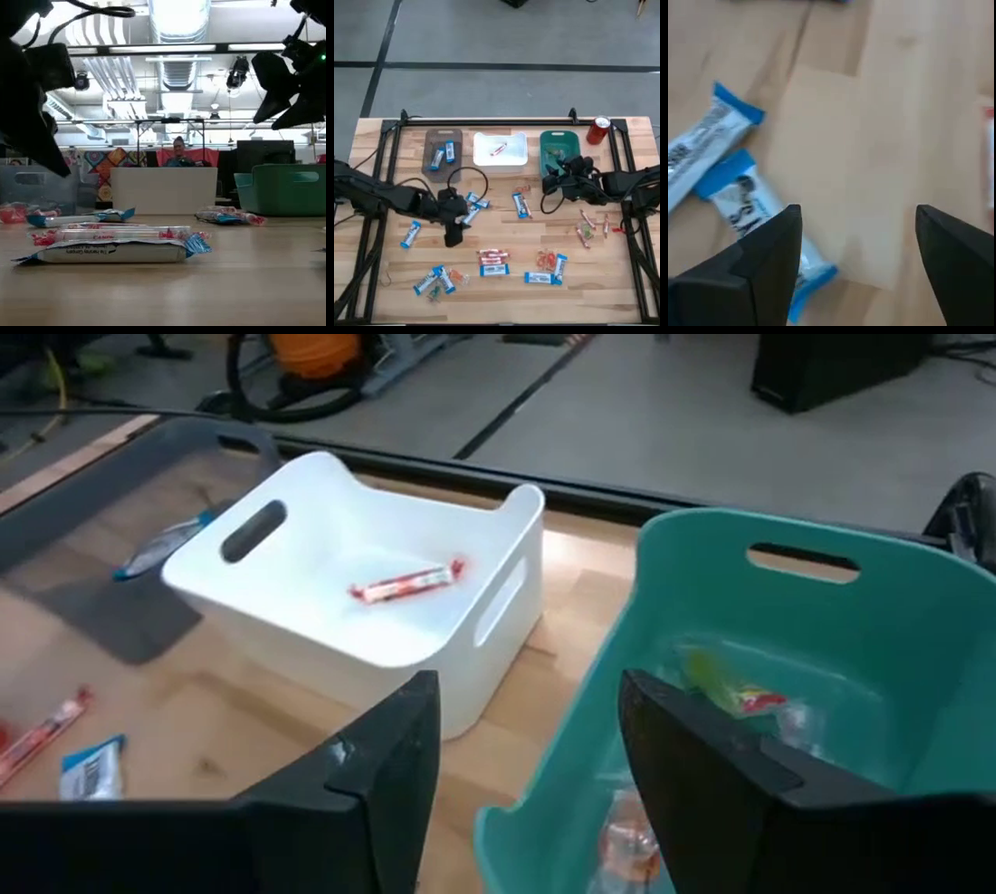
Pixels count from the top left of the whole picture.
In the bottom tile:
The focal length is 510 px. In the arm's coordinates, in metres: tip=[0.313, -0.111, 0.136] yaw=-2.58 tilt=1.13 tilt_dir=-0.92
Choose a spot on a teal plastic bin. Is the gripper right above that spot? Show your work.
Teal plastic bin: pixel (810, 646)
Spot straight below the gripper: (589, 891)
Gap right in the image ≈ 0.126 m
Gap up in the image ≈ 0.103 m
Image right, in the arm's axes = (cos(yaw), sin(yaw)) = (cos(-2.58), sin(-2.58)) = (-0.846, -0.533)
Image up, in the arm's axes = (-sin(yaw), cos(yaw)) = (0.533, -0.846)
Move = gap right × image right + gap up × image up = 0.126 × (-0.846, -0.533) + 0.103 × (0.533, -0.846) = (-0.052, -0.154) m
Goal = tip + move = (0.313, -0.111) + (-0.052, -0.154) = (0.261, -0.265) m
Distance to move = √((-0.052)² + (-0.154)²) = 0.163 m
Lined up (within 0.02 m)? 0.163 ≥ 0.02, so no
